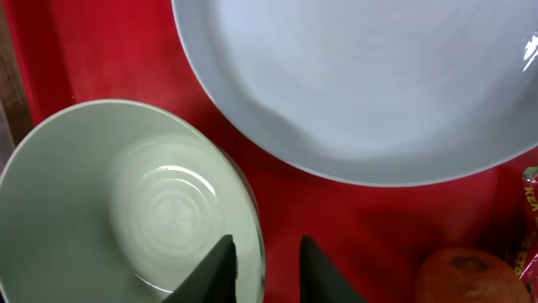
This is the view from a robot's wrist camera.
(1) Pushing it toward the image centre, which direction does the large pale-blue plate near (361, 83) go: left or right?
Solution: Left
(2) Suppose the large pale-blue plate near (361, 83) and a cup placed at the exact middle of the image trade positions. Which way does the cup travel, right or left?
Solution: Right
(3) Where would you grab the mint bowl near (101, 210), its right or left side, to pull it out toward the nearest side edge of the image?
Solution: Left
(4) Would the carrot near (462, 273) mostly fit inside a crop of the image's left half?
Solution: No
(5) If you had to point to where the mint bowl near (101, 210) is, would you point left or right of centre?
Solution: Left
